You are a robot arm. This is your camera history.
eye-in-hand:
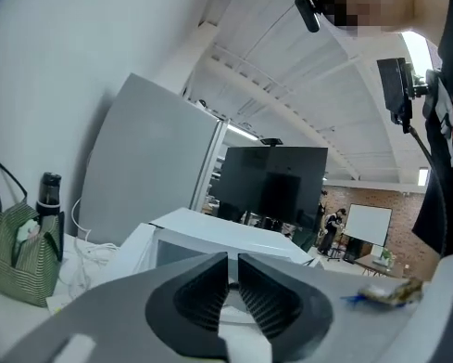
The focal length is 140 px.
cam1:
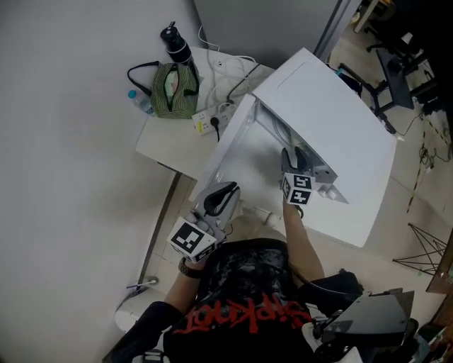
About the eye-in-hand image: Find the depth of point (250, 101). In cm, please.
244 cm.
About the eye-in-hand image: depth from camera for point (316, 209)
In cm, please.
96 cm.
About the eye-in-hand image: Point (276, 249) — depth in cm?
34 cm.
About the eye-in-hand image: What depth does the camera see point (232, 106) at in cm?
281 cm.
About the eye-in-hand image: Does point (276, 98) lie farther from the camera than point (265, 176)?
Yes.
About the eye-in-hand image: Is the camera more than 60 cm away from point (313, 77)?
Yes.
